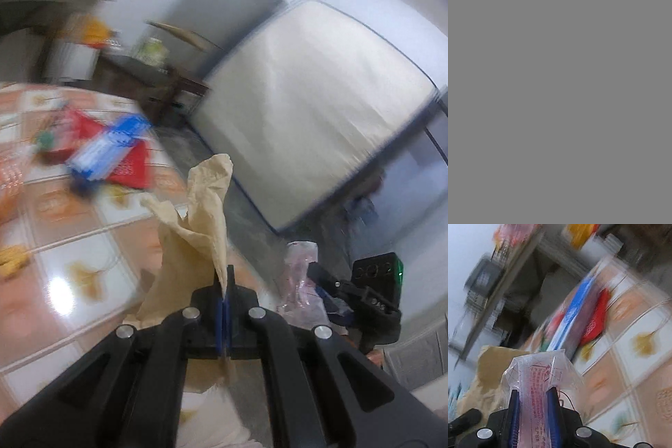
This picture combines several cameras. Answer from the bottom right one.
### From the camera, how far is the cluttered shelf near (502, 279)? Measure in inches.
42.1 in

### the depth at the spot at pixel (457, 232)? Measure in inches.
78.3 in

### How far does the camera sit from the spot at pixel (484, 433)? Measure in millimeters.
70 mm

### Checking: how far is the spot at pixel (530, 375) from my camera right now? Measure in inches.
4.8 in

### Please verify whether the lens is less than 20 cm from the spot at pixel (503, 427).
yes

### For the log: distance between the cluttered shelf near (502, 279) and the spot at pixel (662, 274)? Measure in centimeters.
96.1 cm

